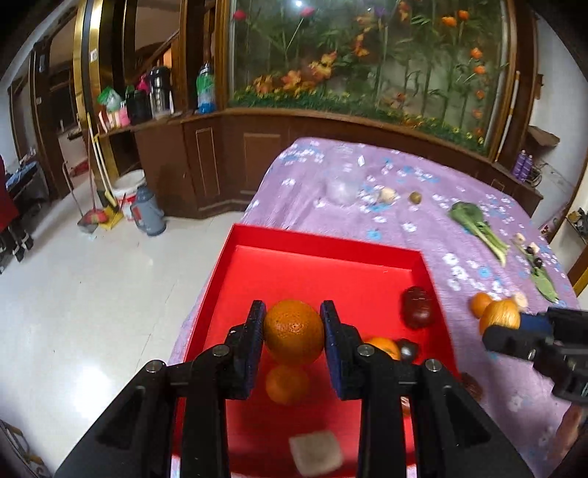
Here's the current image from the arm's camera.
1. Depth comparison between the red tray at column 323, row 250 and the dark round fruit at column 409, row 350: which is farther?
The red tray.
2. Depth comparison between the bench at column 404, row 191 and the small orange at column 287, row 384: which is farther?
The bench.
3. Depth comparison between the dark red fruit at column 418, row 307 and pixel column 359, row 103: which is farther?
Pixel column 359, row 103.
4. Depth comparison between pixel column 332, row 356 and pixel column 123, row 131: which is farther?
Pixel column 123, row 131.
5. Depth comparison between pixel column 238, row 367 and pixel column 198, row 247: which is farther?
Pixel column 198, row 247.
